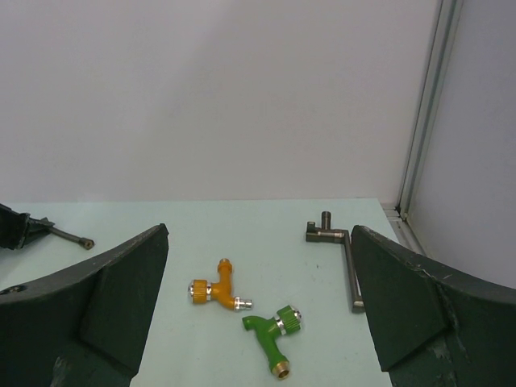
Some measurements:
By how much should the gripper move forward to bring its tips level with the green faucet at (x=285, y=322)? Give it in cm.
About 6.4 cm along the axis.
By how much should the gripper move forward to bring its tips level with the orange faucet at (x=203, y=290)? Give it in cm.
About 12.2 cm along the axis.
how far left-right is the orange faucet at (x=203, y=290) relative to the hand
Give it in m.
Should be 0.093 m to the left.
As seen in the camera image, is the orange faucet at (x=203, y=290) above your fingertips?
No.
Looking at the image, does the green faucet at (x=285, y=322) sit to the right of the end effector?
yes
